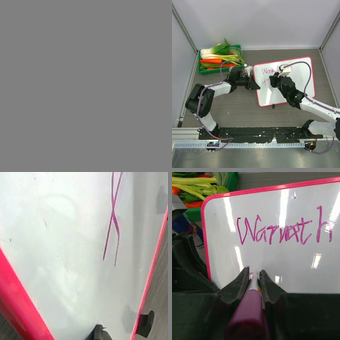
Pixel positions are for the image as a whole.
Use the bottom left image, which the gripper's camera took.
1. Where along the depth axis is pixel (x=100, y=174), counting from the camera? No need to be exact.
12 centimeters.
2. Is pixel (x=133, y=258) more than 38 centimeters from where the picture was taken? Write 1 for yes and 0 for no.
0
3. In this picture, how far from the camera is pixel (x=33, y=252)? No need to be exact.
8 centimeters.
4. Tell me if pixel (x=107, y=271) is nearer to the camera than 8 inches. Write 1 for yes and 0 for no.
1
